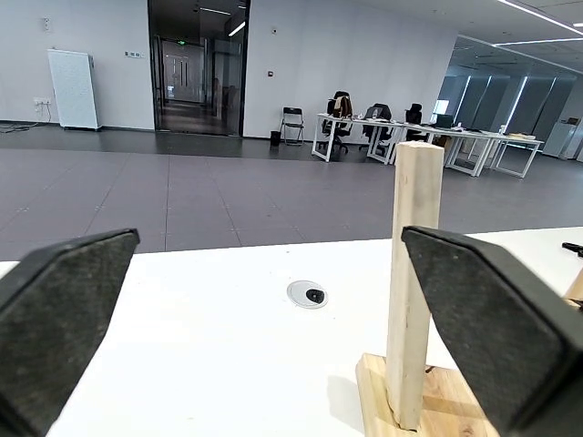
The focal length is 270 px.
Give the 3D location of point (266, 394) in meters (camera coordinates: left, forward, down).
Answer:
(0.021, 0.256, 0.153)

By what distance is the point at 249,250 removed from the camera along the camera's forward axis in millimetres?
486

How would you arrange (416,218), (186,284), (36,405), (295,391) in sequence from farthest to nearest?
(186,284) > (295,391) > (416,218) > (36,405)

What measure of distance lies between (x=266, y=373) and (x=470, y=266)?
0.26m

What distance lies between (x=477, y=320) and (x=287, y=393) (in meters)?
0.24

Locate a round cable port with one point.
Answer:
(308, 293)

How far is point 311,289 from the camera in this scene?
0.40m

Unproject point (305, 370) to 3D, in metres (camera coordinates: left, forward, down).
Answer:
(-0.017, 0.283, 0.144)

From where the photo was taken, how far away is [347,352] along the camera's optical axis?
311 millimetres

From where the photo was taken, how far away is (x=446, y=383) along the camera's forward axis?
258 millimetres

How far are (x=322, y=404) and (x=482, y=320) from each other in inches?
9.32

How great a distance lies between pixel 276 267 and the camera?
448 mm

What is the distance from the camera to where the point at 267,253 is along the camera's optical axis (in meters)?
0.48

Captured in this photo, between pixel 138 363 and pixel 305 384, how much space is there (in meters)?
0.16

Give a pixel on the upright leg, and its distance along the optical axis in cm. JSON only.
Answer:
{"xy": [406, 291], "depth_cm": 19.5}

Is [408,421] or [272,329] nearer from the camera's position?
[408,421]

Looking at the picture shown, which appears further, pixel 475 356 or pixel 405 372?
pixel 405 372

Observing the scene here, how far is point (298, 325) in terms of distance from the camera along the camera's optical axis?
339mm

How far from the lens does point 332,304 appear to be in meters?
0.38
